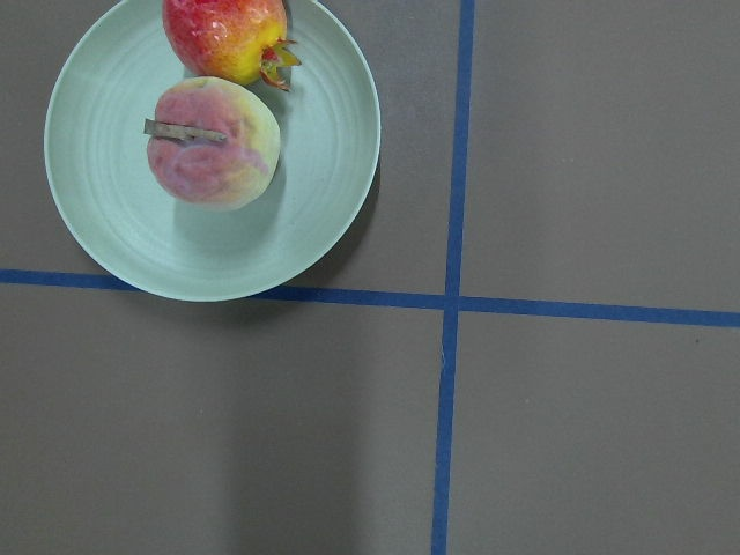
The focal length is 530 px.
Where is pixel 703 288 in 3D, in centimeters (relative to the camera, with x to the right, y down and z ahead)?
(23.2, 0.9, 37.1)

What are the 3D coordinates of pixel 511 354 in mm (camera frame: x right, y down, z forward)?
(98, 55, 372)

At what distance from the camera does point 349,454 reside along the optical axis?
14.55 inches

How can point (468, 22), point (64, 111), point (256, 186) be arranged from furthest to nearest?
1. point (468, 22)
2. point (64, 111)
3. point (256, 186)

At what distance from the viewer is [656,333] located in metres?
0.370

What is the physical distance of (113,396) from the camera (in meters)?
0.377

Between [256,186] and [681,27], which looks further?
[681,27]

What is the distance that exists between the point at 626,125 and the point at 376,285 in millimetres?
213

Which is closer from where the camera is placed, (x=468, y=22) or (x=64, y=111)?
(x=64, y=111)

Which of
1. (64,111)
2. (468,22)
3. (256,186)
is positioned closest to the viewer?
(256,186)

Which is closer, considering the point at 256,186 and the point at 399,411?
the point at 256,186

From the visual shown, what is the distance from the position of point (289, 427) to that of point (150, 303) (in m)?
0.133

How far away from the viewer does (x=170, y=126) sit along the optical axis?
312 mm

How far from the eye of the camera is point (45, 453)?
375 mm

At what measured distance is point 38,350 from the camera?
38.2cm

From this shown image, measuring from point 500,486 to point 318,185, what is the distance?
0.798 feet

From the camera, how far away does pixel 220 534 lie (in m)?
0.368

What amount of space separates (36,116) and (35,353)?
0.175 metres

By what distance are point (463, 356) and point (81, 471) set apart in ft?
0.917

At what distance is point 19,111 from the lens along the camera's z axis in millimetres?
396

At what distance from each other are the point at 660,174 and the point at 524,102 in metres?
0.109

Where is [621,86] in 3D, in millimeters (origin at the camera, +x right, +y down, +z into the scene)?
(181, -137, 384)

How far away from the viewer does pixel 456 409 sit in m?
0.370
